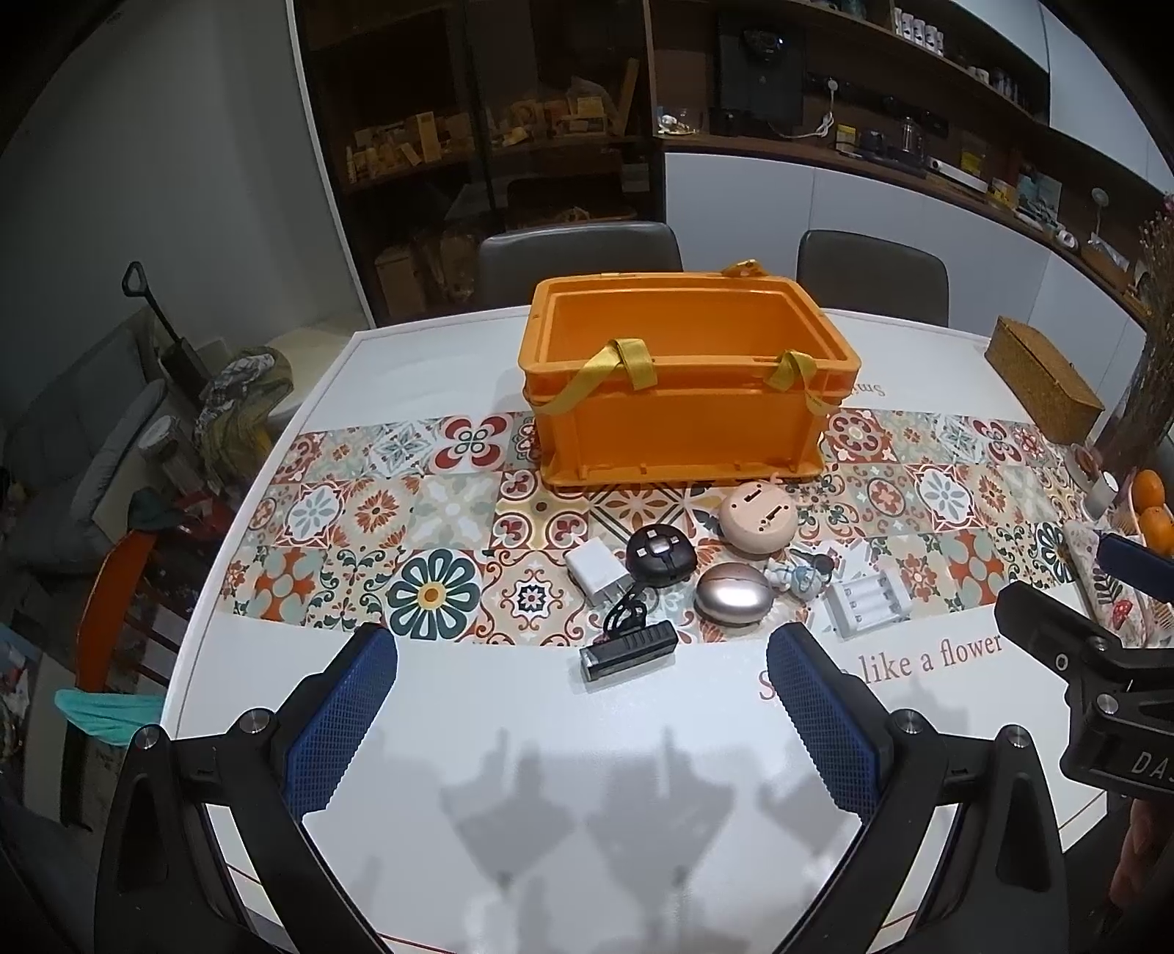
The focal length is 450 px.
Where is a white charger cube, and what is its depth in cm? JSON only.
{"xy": [599, 573], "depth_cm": 35.8}
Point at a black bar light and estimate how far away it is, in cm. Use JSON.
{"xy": [628, 652], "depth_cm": 30.8}
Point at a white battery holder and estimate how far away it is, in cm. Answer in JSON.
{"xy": [866, 605], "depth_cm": 32.5}
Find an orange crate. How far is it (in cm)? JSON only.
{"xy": [682, 410], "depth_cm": 37.0}
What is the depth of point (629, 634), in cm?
31.8
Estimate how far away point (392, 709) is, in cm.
31.5
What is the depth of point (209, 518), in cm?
122.0
